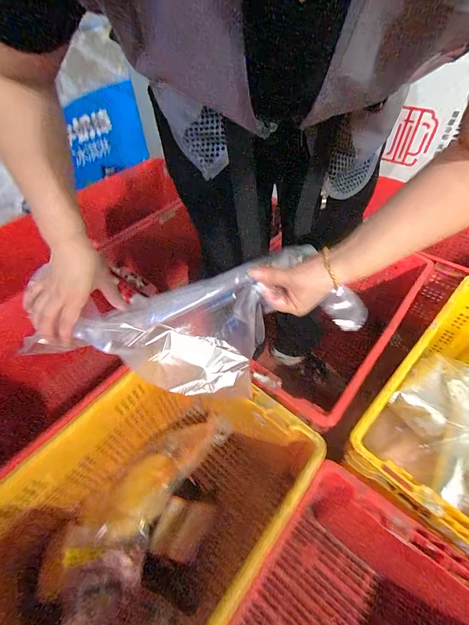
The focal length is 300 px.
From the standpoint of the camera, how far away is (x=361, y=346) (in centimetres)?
86.1

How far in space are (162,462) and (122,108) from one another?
1.328m

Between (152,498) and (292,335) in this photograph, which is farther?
(292,335)

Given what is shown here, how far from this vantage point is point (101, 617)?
0.508m

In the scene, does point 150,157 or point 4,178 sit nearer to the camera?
point 4,178

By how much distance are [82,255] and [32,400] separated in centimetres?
71.4

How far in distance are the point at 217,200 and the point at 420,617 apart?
848 millimetres

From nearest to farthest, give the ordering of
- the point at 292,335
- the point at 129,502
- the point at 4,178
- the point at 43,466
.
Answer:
the point at 43,466, the point at 129,502, the point at 292,335, the point at 4,178

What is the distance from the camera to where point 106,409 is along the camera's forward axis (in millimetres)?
600

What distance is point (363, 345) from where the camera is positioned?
859 millimetres

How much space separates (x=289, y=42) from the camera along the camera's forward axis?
20.4 cm

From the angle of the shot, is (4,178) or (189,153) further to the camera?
(4,178)

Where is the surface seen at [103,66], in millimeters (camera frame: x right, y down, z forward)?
(-454, -853, 1025)

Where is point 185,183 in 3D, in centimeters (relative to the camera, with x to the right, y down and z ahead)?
(-7.6, -19.9, 45.7)

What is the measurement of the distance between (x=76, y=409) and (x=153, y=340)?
254 mm

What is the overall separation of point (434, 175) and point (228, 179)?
0.825ft

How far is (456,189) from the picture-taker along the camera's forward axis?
29.0 centimetres

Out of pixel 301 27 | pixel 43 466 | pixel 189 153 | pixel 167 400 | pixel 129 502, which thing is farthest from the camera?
pixel 167 400

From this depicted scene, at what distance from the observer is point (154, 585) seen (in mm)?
571

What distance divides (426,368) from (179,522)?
0.675 m

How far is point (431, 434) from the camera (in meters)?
0.623

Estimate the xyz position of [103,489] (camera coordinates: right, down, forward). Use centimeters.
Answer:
(-29.3, 39.6, 66.3)

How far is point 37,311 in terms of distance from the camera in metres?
0.409
